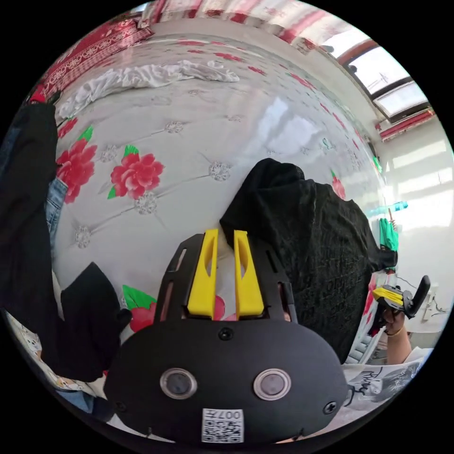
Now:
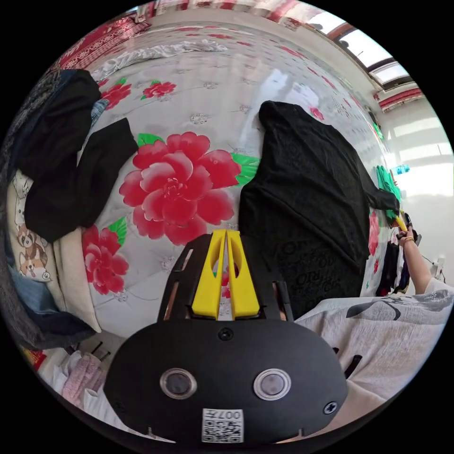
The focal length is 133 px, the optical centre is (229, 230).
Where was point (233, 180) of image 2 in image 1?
hidden
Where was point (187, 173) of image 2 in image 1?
hidden
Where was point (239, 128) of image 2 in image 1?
hidden
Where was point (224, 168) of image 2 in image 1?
hidden
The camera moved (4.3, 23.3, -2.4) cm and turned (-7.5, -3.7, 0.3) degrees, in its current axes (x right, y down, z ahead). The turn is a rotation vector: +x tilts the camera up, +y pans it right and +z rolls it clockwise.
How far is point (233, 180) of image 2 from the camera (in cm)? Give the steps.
Same point in image 1: hidden, so can't triangulate
Estimated depth ≈ 20.6 cm
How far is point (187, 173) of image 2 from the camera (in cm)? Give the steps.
Same point in image 1: hidden, so can't triangulate
Estimated depth ≈ 19.2 cm
